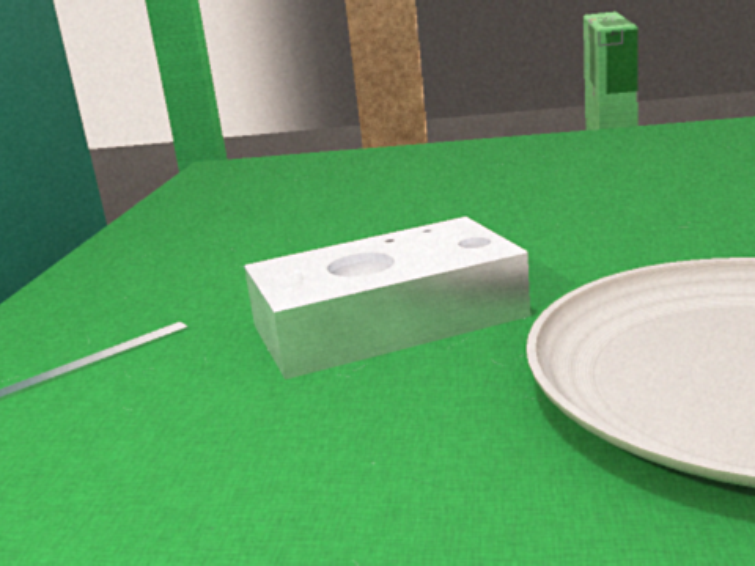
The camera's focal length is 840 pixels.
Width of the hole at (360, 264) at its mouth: 5 centimeters
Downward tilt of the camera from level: 21 degrees
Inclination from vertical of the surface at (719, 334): 90 degrees
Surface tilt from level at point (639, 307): 21 degrees
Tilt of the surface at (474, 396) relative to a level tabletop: 0 degrees
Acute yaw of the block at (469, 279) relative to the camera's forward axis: 73 degrees
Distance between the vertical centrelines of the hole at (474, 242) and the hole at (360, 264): 8 centimeters
